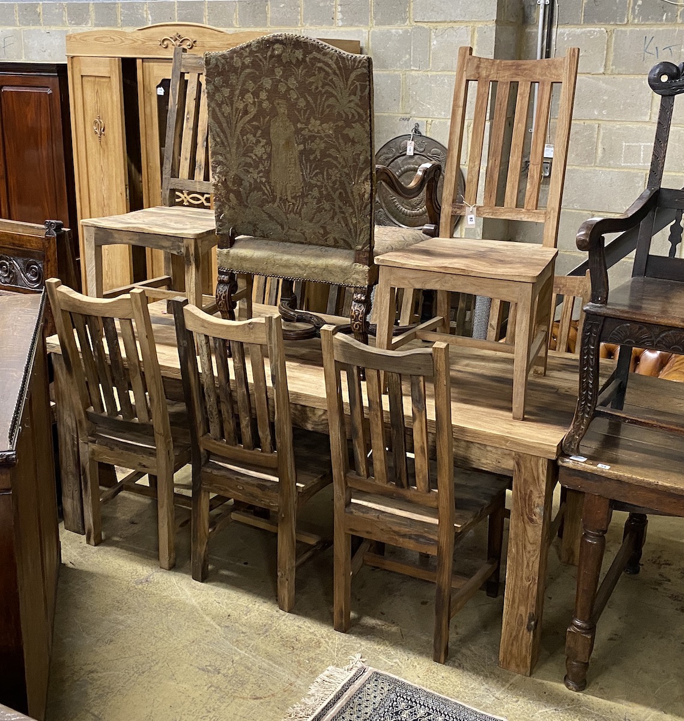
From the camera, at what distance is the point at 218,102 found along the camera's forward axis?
2.58m

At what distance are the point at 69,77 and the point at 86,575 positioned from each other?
9.85 feet

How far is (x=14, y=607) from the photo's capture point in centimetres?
172

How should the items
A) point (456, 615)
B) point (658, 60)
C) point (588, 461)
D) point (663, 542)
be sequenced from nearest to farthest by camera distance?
point (588, 461) < point (456, 615) < point (663, 542) < point (658, 60)

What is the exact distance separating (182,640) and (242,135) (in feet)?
5.03

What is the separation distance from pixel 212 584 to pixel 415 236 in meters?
1.35

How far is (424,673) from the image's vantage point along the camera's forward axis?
2367 millimetres

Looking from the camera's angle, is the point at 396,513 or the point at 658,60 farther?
the point at 658,60

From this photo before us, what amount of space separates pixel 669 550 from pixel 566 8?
2614 mm

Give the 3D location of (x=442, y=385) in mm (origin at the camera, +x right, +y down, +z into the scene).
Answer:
(252, 63, 2104)

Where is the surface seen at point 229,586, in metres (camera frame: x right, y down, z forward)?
(-0.37, 0.74, 2.77)

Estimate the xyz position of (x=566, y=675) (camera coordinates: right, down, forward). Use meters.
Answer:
(0.62, 0.87, 2.33)

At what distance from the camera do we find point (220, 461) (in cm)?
265

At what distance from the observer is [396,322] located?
4.09 metres

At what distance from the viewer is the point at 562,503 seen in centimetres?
289

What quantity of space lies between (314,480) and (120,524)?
952mm

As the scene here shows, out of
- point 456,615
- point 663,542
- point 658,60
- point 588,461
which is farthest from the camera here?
point 658,60

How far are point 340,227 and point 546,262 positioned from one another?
0.63 m

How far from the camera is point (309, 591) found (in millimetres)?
2744

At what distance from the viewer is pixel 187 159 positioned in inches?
131

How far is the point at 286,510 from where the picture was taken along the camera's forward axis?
2527 mm

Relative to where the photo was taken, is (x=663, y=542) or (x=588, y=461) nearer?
(x=588, y=461)

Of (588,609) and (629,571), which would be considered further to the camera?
(629,571)
